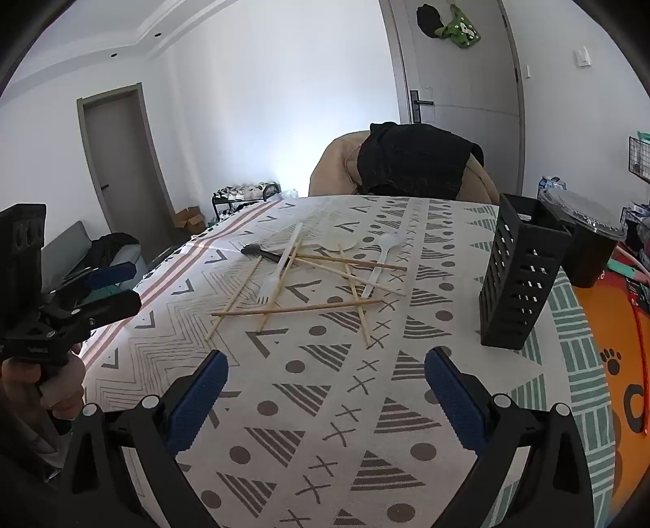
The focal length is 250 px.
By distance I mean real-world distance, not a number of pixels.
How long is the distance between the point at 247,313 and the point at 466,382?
249mm

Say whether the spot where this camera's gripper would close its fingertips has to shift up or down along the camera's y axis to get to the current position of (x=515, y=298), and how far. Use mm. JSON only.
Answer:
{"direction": "up", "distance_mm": 21}

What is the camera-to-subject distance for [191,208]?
247.4 centimetres

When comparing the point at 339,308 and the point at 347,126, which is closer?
the point at 339,308

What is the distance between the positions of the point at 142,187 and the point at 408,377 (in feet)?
9.417

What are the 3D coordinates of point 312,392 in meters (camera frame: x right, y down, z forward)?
(-0.010, 0.093, 0.189)

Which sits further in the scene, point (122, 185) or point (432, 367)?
point (122, 185)

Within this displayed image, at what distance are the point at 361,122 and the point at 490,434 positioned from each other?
181.3cm

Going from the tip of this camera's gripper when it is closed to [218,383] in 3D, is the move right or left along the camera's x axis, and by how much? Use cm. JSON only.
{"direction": "left", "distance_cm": 4.7}

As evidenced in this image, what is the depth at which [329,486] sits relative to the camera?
12.2 cm

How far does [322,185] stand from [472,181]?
15.56 inches

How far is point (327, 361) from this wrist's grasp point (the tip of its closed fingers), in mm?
92

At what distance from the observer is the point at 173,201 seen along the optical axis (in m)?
2.349

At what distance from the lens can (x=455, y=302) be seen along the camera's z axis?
244 mm

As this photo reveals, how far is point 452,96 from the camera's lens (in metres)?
1.113

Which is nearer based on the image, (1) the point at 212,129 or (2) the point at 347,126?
(2) the point at 347,126

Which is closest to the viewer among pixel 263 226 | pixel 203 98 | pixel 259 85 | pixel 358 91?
pixel 263 226

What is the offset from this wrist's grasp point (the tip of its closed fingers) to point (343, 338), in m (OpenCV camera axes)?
(0.017, 0.021, 0.104)

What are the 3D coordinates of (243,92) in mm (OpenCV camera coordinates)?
(-664, -1515, 1532)

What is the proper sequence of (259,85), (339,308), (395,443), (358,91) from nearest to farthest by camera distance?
(395,443)
(339,308)
(358,91)
(259,85)

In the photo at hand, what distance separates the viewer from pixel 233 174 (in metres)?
2.058

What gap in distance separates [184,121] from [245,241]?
2.396 m

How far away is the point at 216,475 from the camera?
12.9cm

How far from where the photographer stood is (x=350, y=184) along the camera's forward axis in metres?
0.628

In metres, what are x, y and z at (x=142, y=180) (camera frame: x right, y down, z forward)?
(-1.912, -1.037, 1.957)

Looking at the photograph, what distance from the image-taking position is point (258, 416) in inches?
6.85

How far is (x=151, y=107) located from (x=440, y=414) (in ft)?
10.265
